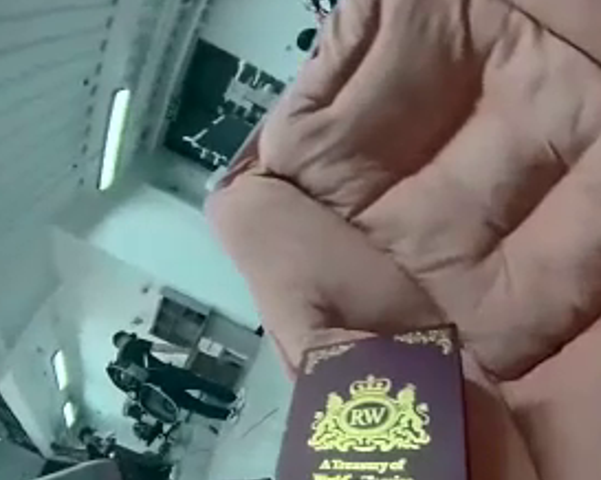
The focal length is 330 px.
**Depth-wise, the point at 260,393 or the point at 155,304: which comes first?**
point at 260,393

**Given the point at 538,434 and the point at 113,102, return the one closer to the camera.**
point at 538,434

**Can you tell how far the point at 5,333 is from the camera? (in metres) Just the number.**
2.90

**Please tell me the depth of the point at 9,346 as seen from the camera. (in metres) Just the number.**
2.86

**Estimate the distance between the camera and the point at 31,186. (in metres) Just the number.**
2.77

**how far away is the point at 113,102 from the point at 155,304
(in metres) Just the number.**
2.21

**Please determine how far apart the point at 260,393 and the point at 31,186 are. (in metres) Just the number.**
2.94

